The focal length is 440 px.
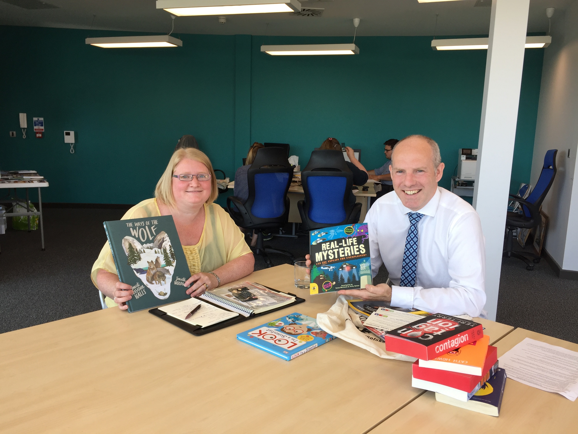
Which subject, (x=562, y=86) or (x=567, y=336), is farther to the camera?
(x=562, y=86)

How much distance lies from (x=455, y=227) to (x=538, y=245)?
15.3 ft

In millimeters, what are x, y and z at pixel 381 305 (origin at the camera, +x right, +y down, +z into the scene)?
(351, 332, 1674)

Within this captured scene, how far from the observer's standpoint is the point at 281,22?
6.86 metres

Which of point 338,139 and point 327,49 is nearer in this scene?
point 327,49

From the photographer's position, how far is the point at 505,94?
2.89 m

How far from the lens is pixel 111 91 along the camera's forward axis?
8172 millimetres

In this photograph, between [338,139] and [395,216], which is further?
[338,139]

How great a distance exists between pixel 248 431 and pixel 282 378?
23 cm

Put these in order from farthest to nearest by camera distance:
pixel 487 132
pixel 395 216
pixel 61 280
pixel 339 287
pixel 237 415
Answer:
pixel 61 280
pixel 487 132
pixel 395 216
pixel 339 287
pixel 237 415

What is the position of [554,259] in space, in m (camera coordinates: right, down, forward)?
(3.04, 0.48, 5.07)

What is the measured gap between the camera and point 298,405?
3.51 ft

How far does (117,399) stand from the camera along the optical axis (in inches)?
42.6

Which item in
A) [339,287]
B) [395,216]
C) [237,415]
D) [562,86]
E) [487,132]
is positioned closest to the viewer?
[237,415]

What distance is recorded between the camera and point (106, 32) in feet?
26.4

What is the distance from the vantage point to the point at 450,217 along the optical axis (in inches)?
73.6

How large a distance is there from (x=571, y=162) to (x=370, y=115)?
359cm

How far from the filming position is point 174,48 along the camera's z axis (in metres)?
8.05

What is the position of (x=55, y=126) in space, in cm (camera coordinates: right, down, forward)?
(-429, -165, 812)

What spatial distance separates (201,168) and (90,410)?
119cm

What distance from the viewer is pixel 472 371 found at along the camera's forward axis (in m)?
1.07

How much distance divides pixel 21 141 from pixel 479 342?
8.90m

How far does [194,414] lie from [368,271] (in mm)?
843
